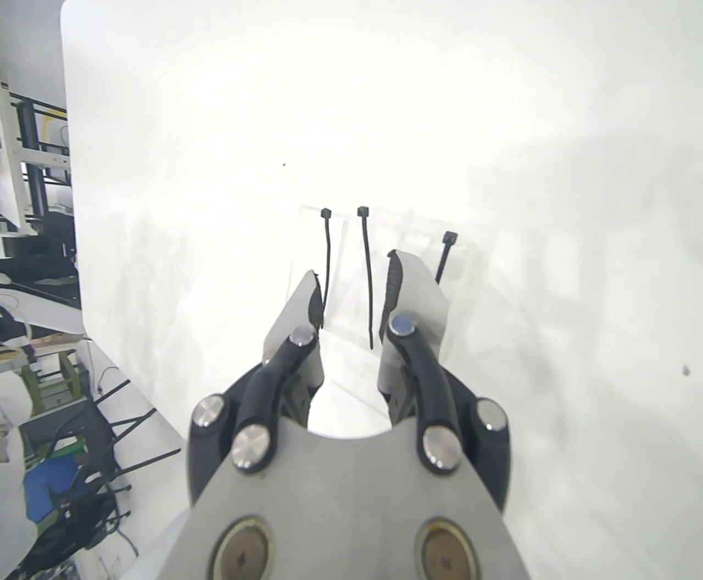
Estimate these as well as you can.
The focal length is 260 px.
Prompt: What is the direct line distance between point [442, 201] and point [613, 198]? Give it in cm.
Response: About 6.8 cm apart.

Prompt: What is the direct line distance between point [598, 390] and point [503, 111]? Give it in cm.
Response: About 13.7 cm apart.

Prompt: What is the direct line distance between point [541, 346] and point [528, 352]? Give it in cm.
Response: About 0.7 cm apart.

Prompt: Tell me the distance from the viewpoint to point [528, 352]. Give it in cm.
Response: It's 12.6 cm away.

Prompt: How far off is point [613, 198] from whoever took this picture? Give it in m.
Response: Approximately 0.103 m.

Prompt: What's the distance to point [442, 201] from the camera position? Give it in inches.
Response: Estimated at 5.4 in.

